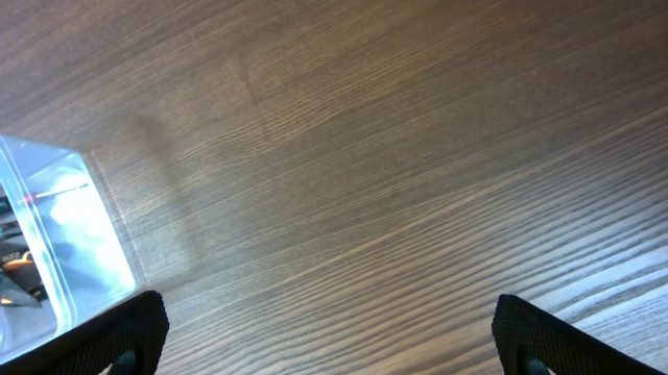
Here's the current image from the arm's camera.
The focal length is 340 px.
How far is the surface at <212, 117> to the surface at <391, 192>?
Roughly 189mm.
what is distance of the surface at <162, 159> to the camera
Roughly 339mm.
how far away is the surface at <391, 192> from the camera in this shot
Roughly 314mm.
